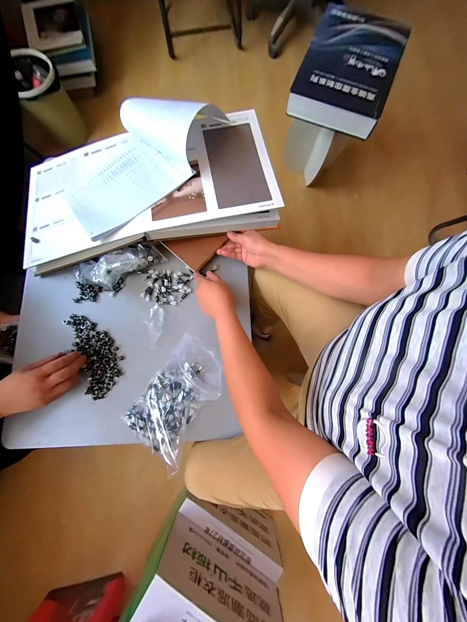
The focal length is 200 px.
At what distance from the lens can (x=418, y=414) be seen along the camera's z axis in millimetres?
172

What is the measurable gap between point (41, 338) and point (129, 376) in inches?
9.63

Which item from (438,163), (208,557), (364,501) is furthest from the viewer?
(438,163)

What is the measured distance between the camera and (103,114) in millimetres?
1265

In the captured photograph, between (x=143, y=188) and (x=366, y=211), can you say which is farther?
(x=366, y=211)

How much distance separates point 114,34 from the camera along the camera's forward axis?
1.083 meters

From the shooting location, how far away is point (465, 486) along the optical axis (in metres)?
0.127

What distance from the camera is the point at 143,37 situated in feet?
3.614

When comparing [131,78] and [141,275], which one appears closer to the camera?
[141,275]

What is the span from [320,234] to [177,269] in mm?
1041

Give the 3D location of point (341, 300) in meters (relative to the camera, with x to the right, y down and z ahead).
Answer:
(0.230, -0.022, 0.427)

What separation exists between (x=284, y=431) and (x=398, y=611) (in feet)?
0.448

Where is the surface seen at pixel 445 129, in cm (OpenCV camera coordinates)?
(109.5, -93.9, 103.3)

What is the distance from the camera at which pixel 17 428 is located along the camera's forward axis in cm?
47.0

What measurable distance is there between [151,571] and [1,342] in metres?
0.697

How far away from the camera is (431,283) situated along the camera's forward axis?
226 millimetres

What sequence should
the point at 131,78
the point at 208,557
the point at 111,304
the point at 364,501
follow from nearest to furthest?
the point at 364,501 < the point at 111,304 < the point at 208,557 < the point at 131,78

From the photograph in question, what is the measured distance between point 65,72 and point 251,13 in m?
1.070

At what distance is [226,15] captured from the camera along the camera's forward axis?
1.147 m

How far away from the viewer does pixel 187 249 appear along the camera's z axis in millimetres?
523

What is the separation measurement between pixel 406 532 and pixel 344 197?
4.413ft

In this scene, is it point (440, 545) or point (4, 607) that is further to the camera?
point (4, 607)

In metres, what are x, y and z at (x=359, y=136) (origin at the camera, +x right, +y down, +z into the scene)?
(0.424, -0.589, 0.673)
